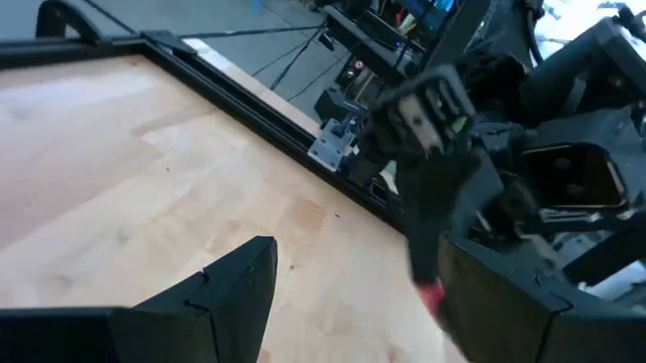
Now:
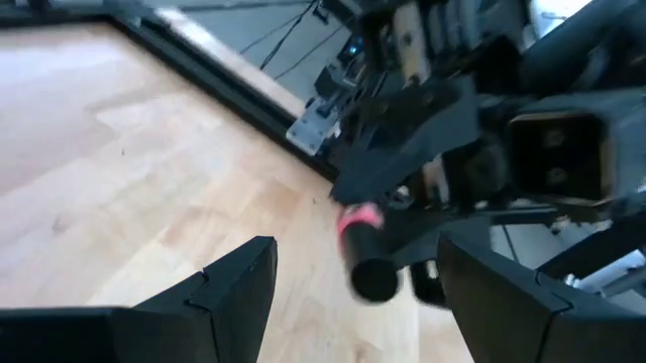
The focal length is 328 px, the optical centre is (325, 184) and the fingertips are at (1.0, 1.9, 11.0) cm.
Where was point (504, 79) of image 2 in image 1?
[507, 99]
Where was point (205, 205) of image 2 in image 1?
[243, 218]
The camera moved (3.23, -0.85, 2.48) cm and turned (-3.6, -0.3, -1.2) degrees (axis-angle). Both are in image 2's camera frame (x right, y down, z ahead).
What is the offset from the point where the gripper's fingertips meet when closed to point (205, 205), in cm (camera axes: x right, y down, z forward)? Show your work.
Match in image 1: (243, 218)
Lens distortion: small
With the camera's turn undone = (243, 218) rotated by (3.6, 0.3, 1.2) degrees = (245, 196)
Parallax in x = 245 - 205 = 40 px
Pixels from centre = 245 - 325 = -80 px
Depth = (focal length · move right - pixels from centre · move ahead) / parallax = (328 · 3.23 - (-80) · 2.48) / 40 = (1059.44 - (-198.4)) / 40 = 1257.84 / 40 = 31.4 cm
Right of the camera = (x - centre x) · depth / focal length = (205 - 325) · 31.4 / 328 = -11.5 cm
Down from the camera = (y - centre y) · depth / focal length = (205 - 184) · 31.4 / 328 = 2.0 cm
From the fingertips = (right, down, depth) - fingertips = (-11.5, 2.0, 31.4) - (1.0, 1.9, 11.0) = (-12.5, 0.1, 20.4) cm
Between the fingers? no
